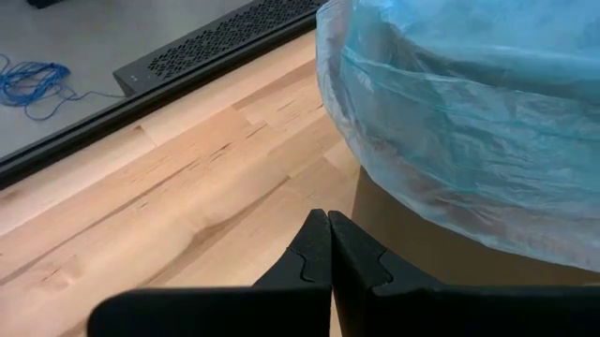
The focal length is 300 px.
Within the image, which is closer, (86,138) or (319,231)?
(319,231)

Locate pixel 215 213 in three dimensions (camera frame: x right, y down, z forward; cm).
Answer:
(-8.9, 4.3, 30.9)

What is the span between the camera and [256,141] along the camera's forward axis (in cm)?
36.0

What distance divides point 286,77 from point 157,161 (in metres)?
0.201

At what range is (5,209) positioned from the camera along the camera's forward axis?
0.307 meters

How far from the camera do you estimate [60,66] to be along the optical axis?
5.151ft

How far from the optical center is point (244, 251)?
28.9 centimetres

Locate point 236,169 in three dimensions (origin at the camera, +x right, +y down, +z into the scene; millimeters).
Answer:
(-73, -2, 338)

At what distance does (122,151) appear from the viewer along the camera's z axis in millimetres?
348

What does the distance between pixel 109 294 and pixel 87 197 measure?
0.360 ft

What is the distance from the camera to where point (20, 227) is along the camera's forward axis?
297 millimetres

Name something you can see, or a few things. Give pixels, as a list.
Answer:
- thin blue bag (469, 123)

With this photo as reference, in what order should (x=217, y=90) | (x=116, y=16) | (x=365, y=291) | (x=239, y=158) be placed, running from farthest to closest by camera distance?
(x=116, y=16), (x=217, y=90), (x=239, y=158), (x=365, y=291)

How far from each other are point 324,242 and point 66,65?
203.9 cm

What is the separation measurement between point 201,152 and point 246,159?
5.4 cm

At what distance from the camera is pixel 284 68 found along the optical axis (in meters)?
0.430

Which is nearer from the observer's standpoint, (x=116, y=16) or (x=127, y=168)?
(x=127, y=168)

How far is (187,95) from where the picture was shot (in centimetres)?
39.6
